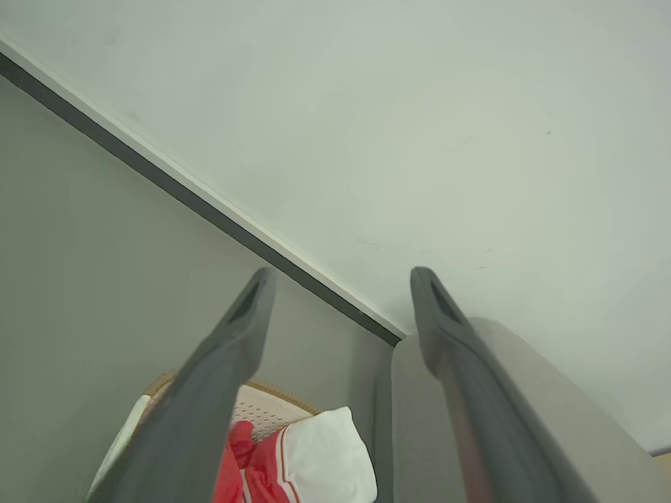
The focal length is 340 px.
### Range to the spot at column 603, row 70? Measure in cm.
50.1 cm

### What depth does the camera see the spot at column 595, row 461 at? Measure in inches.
20.7 in

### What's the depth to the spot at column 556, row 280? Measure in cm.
74.8 cm

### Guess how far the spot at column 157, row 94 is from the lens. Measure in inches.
22.8 in

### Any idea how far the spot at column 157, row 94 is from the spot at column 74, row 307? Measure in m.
0.366 m

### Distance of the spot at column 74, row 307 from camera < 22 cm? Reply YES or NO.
NO

